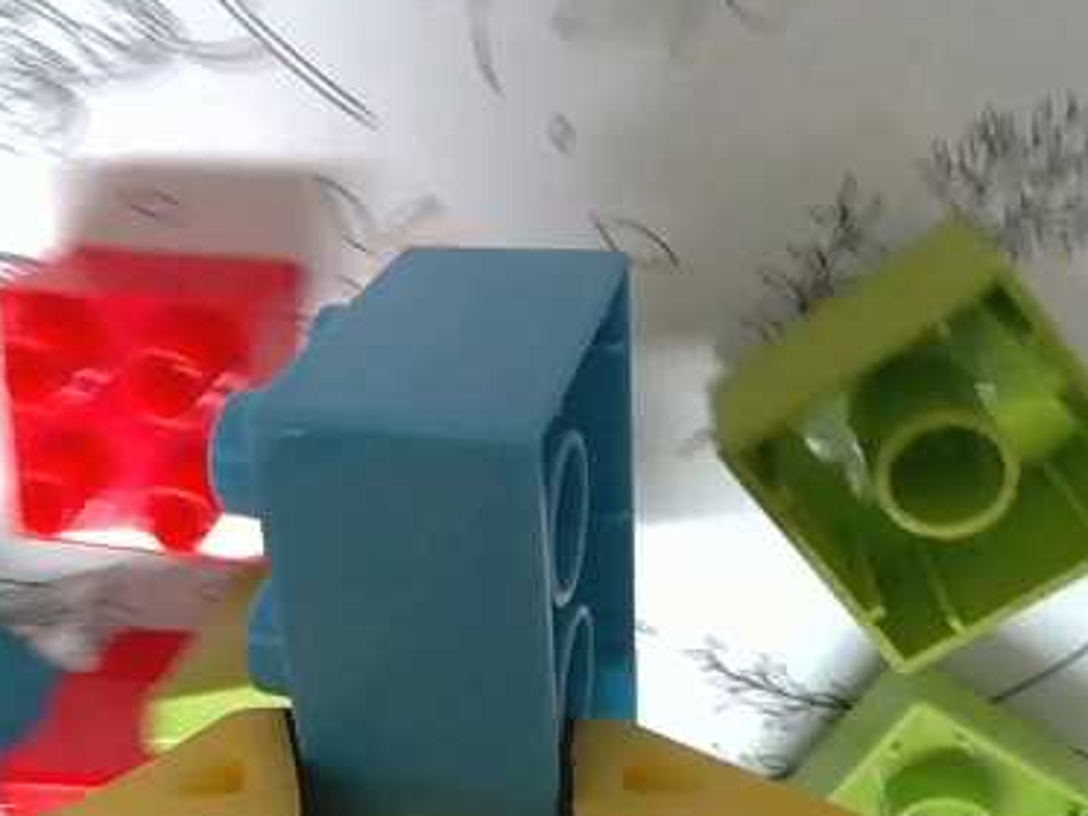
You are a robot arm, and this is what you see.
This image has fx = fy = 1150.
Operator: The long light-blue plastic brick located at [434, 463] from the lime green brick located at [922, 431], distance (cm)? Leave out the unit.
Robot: 6.3
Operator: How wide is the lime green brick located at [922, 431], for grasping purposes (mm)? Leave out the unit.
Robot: 31
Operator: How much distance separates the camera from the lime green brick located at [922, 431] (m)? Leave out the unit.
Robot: 0.109
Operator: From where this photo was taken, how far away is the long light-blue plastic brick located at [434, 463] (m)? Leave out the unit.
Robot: 0.068
